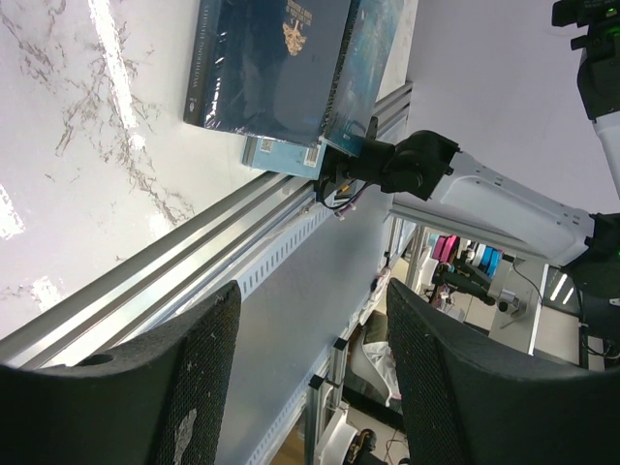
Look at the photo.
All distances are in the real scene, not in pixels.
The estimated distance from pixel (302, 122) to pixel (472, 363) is 0.33 m.
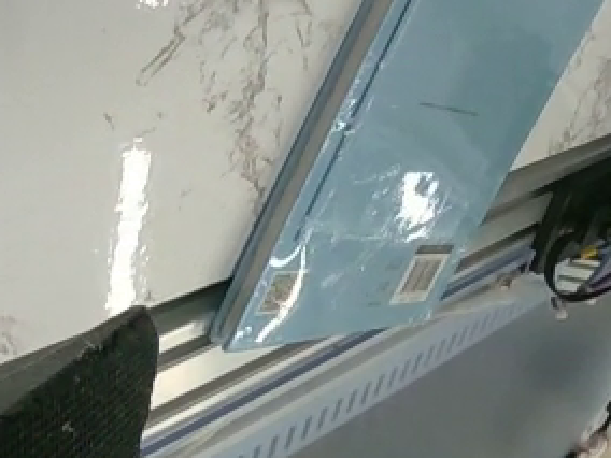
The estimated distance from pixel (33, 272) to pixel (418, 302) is 0.21 m.
